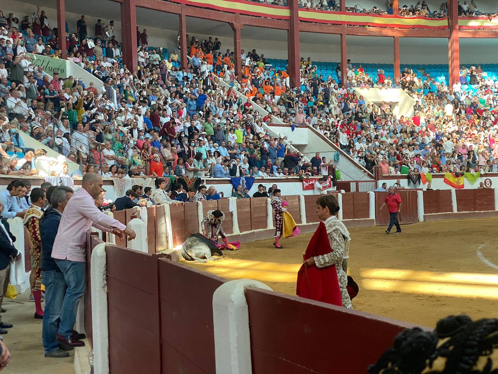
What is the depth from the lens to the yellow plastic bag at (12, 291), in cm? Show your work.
Opposite edges: (14, 285), (10, 299)
True span across the view ≈ 16.5 cm
Span in pixels = sqrt((14 - 10)^2 + (299 - 285)^2) = 15 px
Focal length ≈ 570 px
Depth = focal length * true span / span in pixels = 570 * 16.5 / 15 = 627.0 cm
